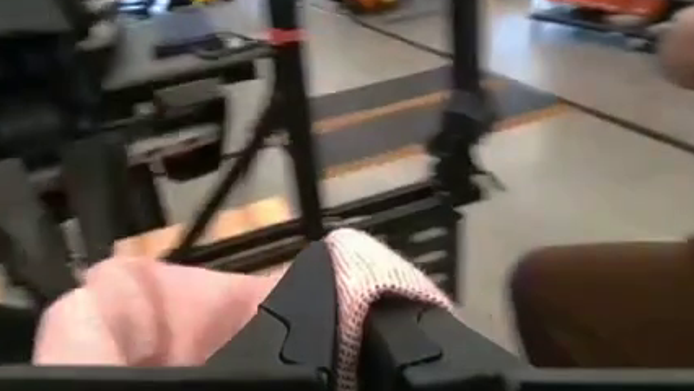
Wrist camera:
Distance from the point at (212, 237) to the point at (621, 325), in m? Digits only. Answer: 0.598
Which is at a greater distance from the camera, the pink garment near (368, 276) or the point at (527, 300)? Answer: point at (527, 300)
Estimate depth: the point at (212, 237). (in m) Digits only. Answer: 0.804
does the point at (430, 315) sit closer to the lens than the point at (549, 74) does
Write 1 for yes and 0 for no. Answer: 1
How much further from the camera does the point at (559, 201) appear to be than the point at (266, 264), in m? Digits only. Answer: 1.345
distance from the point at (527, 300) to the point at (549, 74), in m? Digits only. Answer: 2.675
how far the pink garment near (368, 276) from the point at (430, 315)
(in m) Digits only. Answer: 0.015
